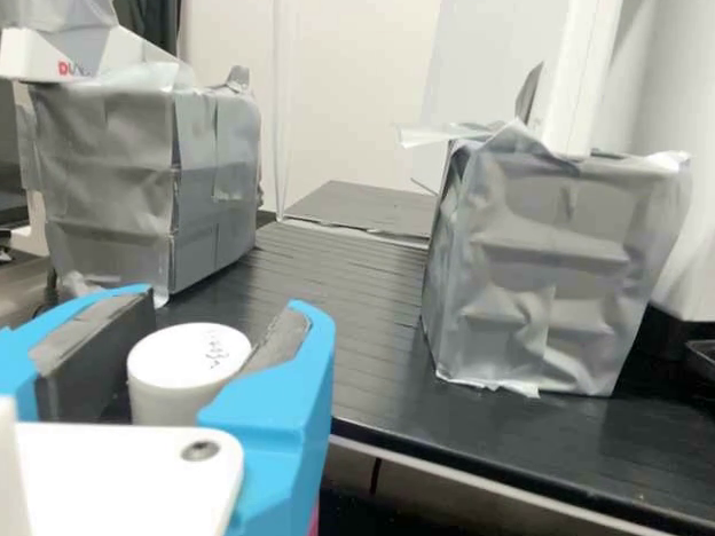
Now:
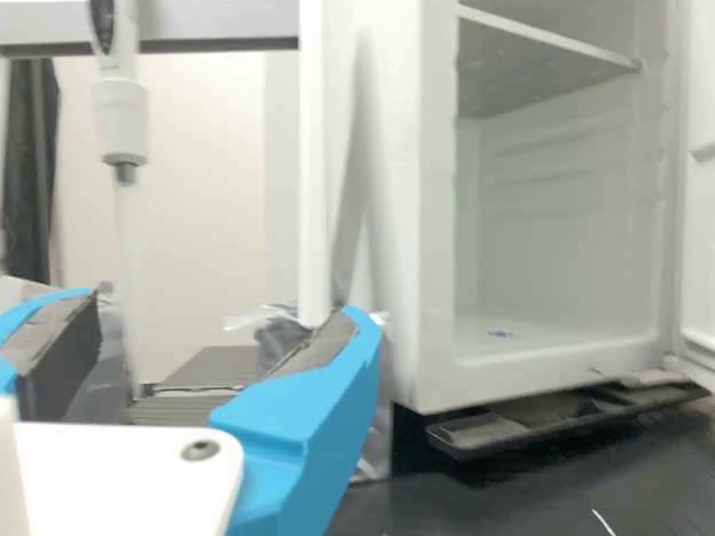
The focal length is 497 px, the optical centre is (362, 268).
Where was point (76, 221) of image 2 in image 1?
[202, 19]
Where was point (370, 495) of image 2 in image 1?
[593, 419]
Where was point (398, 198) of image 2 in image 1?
out of view
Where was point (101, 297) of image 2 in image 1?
[231, 83]
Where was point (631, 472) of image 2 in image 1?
out of view
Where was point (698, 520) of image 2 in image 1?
out of view
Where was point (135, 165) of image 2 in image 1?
out of view
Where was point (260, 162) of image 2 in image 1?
out of view
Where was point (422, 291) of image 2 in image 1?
out of view
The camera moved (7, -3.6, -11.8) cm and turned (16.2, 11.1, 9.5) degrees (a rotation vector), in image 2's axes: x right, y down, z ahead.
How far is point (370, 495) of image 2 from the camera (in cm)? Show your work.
In image 1: (593, 419)
Lens distortion: small
With the camera's turn undone = (593, 419) rotated by (-16.2, -11.1, -9.5) degrees = (538, 535)
Shift in x = 538 - 370 = 168 px
Pixels from centre = 538 - 362 = 176 px
Depth = (focal length · move right - pixels from centre · move ahead) / shift = (497 · 7 - 176 · (-11.8)) / 168 = (3479 - (-2076.8)) / 168 = 5555.8 / 168 = 33.1 cm
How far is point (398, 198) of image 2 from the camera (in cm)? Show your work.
In image 1: out of view, so can't triangulate
Estimated depth ≈ 38.4 cm
